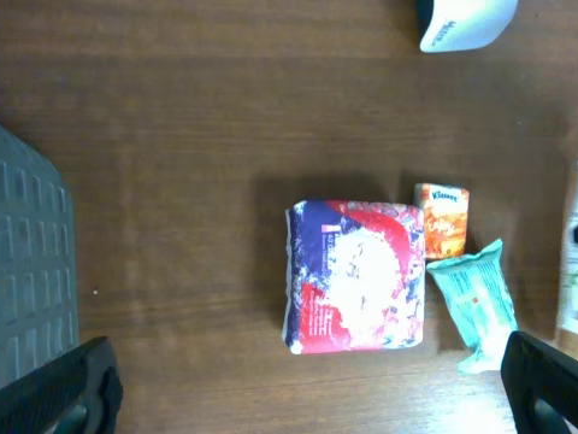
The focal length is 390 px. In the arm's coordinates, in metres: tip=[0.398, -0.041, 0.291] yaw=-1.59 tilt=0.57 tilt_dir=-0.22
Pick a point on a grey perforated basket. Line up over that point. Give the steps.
Grey perforated basket: pixel (3, 320)
Going straight down, the gripper lands at: (274, 282)
Offset right in the picture ≈ -0.167 m
Offset up in the picture ≈ -0.014 m
Picture right, in the arm's axes = (cos(yaw), sin(yaw)) = (cos(-1.59), sin(-1.59)) = (-0.019, -1.000)
Picture up, in the arm's axes = (-sin(yaw), cos(yaw)) = (1.000, -0.019)
Move = offset right · picture right + offset up · picture up = -0.167 · (-0.019, -1.000) + (-0.014) · (1.000, -0.019) = (-0.011, 0.167) m
Target = tip + move = (0.398, -0.041) + (-0.011, 0.167) = (0.387, 0.126) m
Distance to move = √((-0.011)² + 0.167²) = 0.167 m
Lined up before the move (within 0.02 m)? 0.167 ≥ 0.02, so no
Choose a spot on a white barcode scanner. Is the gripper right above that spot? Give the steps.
White barcode scanner: pixel (463, 24)
Going straight down, the gripper lands at: (274, 282)
Offset right in the picture ≈ 0.183 m
Offset up in the picture ≈ 0.260 m
Picture right, in the arm's axes = (cos(yaw), sin(yaw)) = (cos(-1.59), sin(-1.59)) = (-0.019, -1.000)
Picture up, in the arm's axes = (-sin(yaw), cos(yaw)) = (1.000, -0.019)
Move = offset right · picture right + offset up · picture up = 0.183 · (-0.019, -1.000) + 0.260 · (1.000, -0.019) = (0.257, -0.188) m
Target = tip + move = (0.398, -0.041) + (0.257, -0.188) = (0.655, -0.229) m
Distance to move = √(0.257² + (-0.188)²) = 0.318 m
Lined up (within 0.02 m)? 0.318 ≥ 0.02, so no
